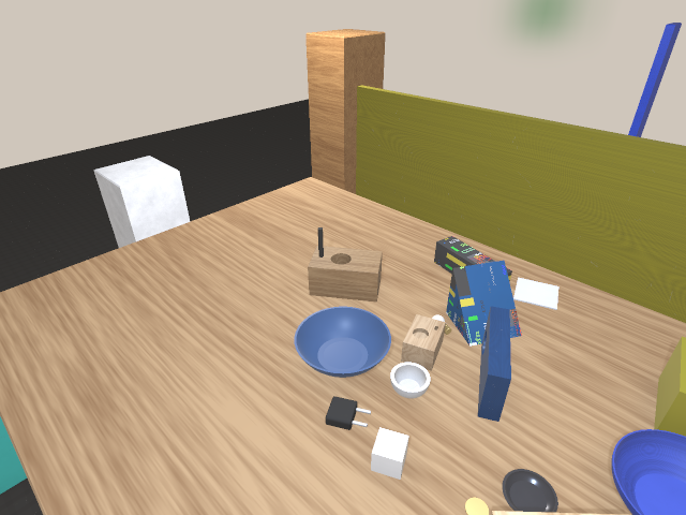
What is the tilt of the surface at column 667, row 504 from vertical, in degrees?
90 deg.
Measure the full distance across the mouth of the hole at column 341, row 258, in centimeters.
3.4 centimeters.
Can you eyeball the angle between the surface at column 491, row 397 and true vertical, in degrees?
0 deg.
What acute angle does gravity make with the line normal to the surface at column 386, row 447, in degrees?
0 deg.
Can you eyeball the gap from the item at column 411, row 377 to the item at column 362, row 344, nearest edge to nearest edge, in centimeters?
1.8 centimeters.
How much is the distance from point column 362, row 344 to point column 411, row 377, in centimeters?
8.7 centimeters.
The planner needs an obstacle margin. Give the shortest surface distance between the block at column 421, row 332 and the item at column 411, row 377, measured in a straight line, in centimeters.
1.6 centimeters.
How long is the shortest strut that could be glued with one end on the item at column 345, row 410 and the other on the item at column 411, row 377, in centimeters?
4.2 centimeters.
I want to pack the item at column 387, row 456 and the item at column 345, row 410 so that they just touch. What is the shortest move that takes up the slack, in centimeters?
2.3 centimeters.
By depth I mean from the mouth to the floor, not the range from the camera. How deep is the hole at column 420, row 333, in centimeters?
0.7 centimeters.
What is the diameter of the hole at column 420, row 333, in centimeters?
2.2 centimeters.
